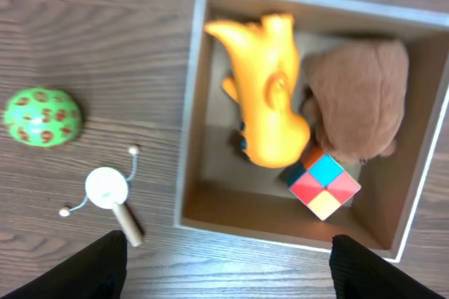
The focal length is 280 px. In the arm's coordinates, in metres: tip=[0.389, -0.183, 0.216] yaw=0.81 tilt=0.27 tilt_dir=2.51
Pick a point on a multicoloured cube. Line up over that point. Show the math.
Multicoloured cube: pixel (322, 184)
Where the gripper would land: (238, 139)
Error right in the image ≈ 0.082 m
Error up in the image ≈ -0.034 m
Image right, in the arm's axes = (cos(yaw), sin(yaw)) = (cos(0.81), sin(0.81)) = (0.689, 0.724)
Image up, in the arm's axes = (-sin(yaw), cos(yaw)) = (-0.724, 0.689)
Move = error right * image right + error up * image up = 0.082 * (0.689, 0.724) + (-0.034) * (-0.724, 0.689) = (0.081, 0.036) m
Goal = tip + move = (0.389, -0.183) + (0.081, 0.036) = (0.470, -0.147) m
Length of the move = sqrt(0.081^2 + 0.036^2) = 0.089 m
Lined up already (within 0.02 m)? 0.089 >= 0.02, so no
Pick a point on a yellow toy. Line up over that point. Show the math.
Yellow toy: pixel (259, 44)
Where the gripper would land: (238, 139)
Error right in the image ≈ 0.018 m
Error up in the image ≈ 0.090 m
Image right, in the arm's axes = (cos(yaw), sin(yaw)) = (cos(0.81), sin(0.81)) = (0.689, 0.724)
Image up, in the arm's axes = (-sin(yaw), cos(yaw)) = (-0.724, 0.689)
Move = error right * image right + error up * image up = 0.018 * (0.689, 0.724) + 0.090 * (-0.724, 0.689) = (-0.053, 0.075) m
Goal = tip + move = (0.389, -0.183) + (-0.053, 0.075) = (0.336, -0.108) m
Length of the move = sqrt((-0.053)^2 + 0.075^2) = 0.092 m
Lined up already (within 0.02 m)? 0.092 >= 0.02, so no
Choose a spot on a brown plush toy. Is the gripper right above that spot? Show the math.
Brown plush toy: pixel (356, 74)
Where the gripper would land: (238, 139)
Error right in the image ≈ 0.094 m
Error up in the image ≈ 0.067 m
Image right, in the arm's axes = (cos(yaw), sin(yaw)) = (cos(0.81), sin(0.81)) = (0.689, 0.724)
Image up, in the arm's axes = (-sin(yaw), cos(yaw)) = (-0.724, 0.689)
Move = error right * image right + error up * image up = 0.094 * (0.689, 0.724) + 0.067 * (-0.724, 0.689) = (0.016, 0.114) m
Goal = tip + move = (0.389, -0.183) + (0.016, 0.114) = (0.405, -0.069) m
Length of the move = sqrt(0.016^2 + 0.114^2) = 0.115 m
Lined up (within 0.02 m)? 0.115 >= 0.02, so no
